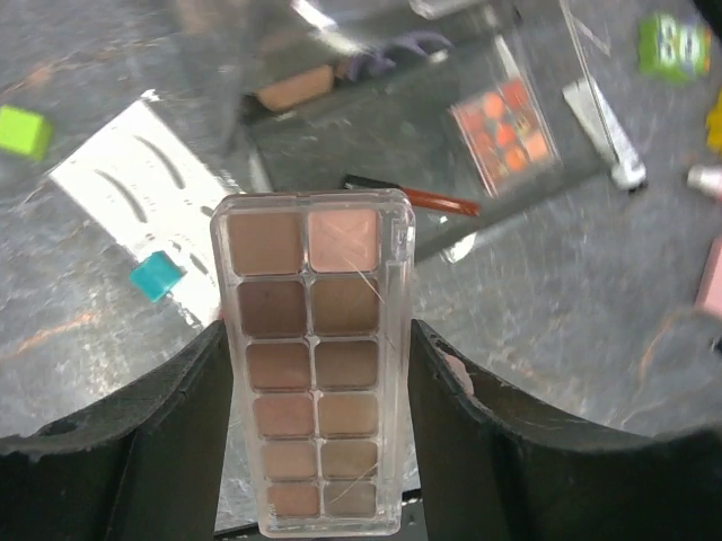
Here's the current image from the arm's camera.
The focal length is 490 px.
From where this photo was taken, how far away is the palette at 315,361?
approximately 5.6 inches
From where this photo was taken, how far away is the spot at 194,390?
approximately 3.8 inches
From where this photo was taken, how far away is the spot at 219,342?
approximately 4.8 inches
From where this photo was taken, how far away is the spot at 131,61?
approximately 13.1 inches
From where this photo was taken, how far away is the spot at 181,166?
approximately 13.5 inches
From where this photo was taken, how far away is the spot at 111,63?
approximately 12.9 inches
